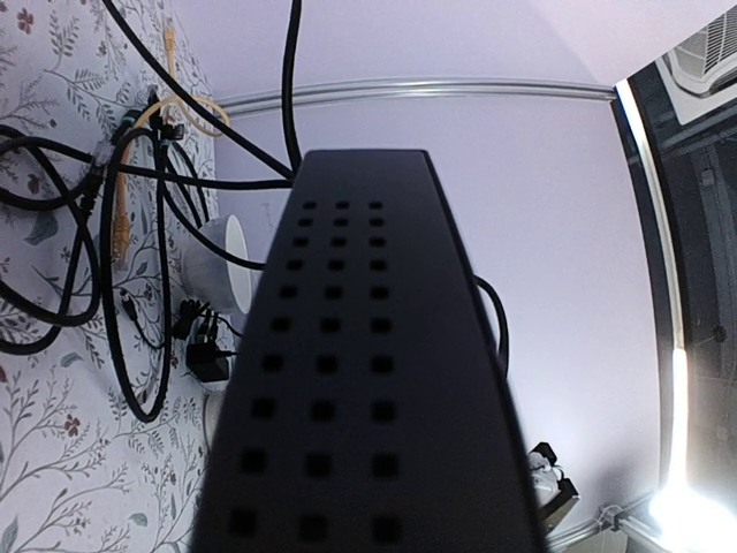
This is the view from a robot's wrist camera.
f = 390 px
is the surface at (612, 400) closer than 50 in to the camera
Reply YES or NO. YES
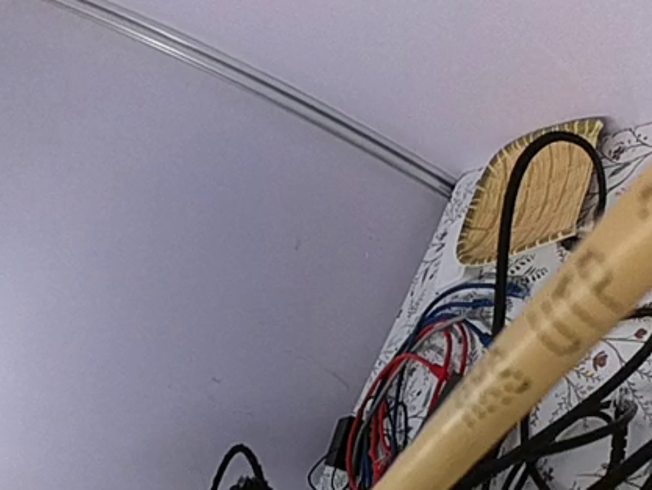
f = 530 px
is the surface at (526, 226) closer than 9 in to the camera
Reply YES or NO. NO
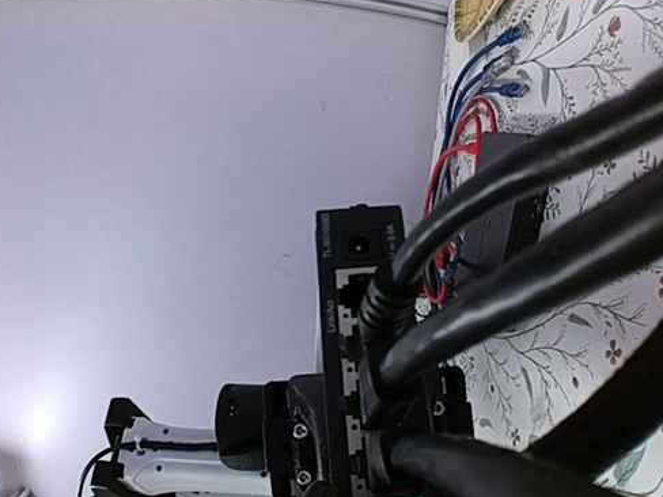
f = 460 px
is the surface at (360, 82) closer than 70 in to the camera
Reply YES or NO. YES
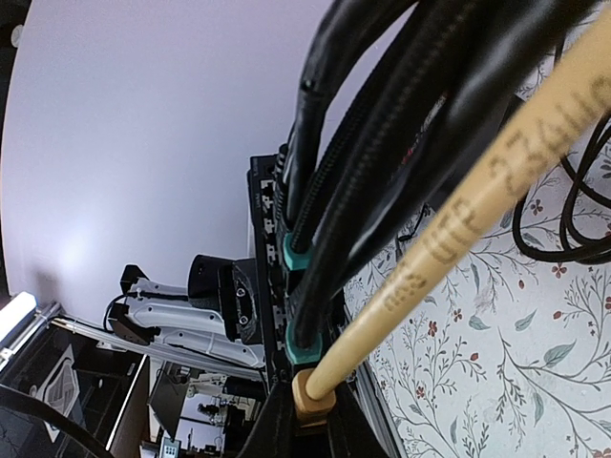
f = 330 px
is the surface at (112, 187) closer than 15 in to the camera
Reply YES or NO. NO
